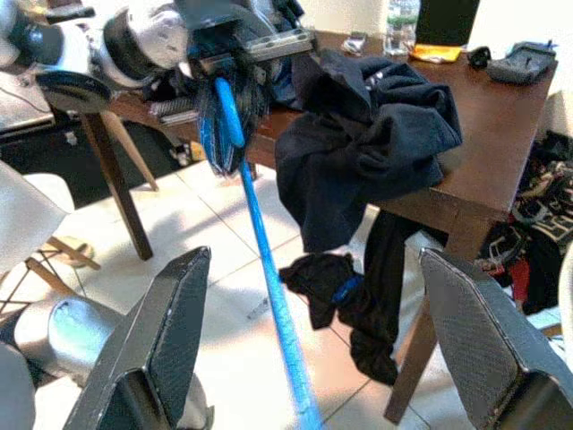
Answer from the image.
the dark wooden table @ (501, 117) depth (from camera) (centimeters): 59.9
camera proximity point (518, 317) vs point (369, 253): point (518, 317)
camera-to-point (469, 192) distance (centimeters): 44.5
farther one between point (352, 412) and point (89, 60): point (352, 412)
